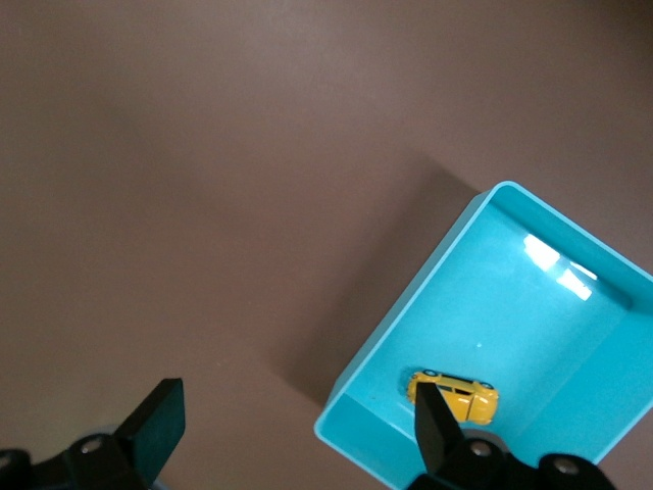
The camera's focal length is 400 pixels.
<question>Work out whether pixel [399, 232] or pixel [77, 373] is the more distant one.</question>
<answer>pixel [77, 373]</answer>
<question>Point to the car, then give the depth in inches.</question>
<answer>[470, 400], 18.0 in</answer>
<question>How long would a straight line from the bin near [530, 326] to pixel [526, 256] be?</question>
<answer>3.3 in</answer>
